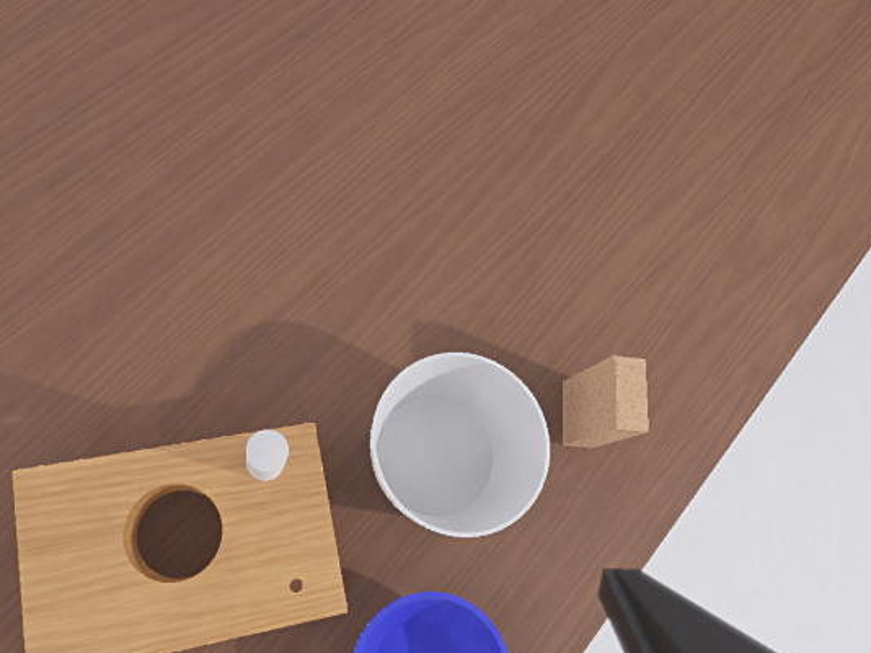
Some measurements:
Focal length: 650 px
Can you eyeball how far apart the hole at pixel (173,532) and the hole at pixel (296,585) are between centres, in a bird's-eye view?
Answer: 71 millimeters
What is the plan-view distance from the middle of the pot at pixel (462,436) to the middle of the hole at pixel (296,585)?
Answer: 119 millimeters
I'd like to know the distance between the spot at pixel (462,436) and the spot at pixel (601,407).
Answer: 89 millimeters
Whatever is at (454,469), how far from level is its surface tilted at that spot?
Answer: 0 deg
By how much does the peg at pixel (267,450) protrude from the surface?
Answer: 46 millimeters
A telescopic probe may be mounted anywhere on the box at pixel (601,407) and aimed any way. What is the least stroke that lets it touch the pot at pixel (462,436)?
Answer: 38 millimeters
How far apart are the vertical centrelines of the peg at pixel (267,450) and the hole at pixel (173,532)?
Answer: 60 millimeters
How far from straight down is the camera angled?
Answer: 25 deg
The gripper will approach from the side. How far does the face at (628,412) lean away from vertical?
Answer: 90 deg
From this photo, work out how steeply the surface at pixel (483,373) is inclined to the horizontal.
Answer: 81 deg
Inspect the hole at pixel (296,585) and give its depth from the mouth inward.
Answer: 6 millimeters
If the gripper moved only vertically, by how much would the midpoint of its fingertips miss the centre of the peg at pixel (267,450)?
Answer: 48 millimeters
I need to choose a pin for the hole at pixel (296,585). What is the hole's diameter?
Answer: 7 millimeters
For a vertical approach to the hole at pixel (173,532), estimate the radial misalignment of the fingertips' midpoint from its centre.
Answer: 46 millimeters
